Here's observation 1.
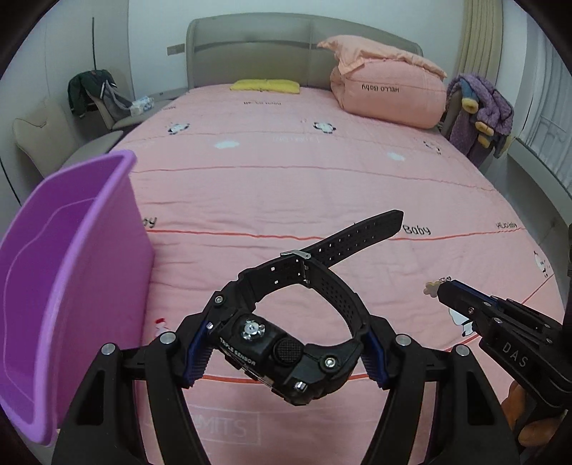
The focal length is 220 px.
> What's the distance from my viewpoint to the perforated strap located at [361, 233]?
0.130 m
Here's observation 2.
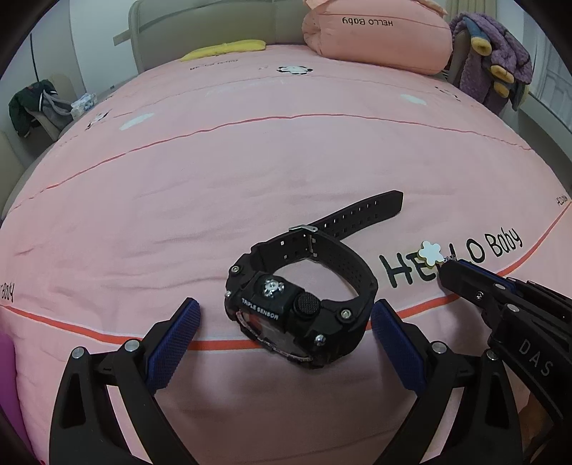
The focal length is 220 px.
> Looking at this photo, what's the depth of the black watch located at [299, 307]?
0.070 m
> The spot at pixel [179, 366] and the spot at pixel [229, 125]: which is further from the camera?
the spot at pixel [229, 125]
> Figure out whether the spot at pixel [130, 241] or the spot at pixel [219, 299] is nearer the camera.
the spot at pixel [219, 299]
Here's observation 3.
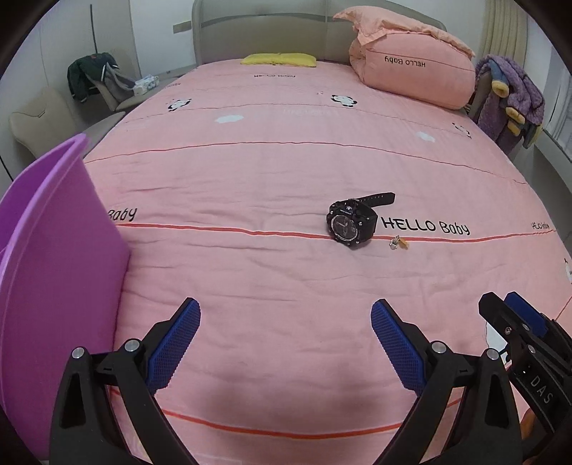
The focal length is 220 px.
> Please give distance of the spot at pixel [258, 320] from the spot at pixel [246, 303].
0.025 m
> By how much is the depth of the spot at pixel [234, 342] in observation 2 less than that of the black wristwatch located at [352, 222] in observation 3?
0.158 m
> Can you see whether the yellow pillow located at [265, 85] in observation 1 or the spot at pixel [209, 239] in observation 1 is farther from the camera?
the yellow pillow located at [265, 85] in observation 1
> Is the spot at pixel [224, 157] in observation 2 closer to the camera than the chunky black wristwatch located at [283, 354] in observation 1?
nope
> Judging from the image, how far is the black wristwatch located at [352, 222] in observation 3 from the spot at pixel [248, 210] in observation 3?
0.149 m
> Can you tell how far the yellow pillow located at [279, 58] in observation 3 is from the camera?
1.023 m
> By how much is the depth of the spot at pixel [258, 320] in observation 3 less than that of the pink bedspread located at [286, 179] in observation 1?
0.292 m
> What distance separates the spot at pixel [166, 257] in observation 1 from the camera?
0.338 m
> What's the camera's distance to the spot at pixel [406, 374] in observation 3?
0.066 m
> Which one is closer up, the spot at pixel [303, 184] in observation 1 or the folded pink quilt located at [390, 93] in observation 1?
the spot at pixel [303, 184] in observation 1
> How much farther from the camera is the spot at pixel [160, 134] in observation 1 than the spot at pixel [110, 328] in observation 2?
0.597 m
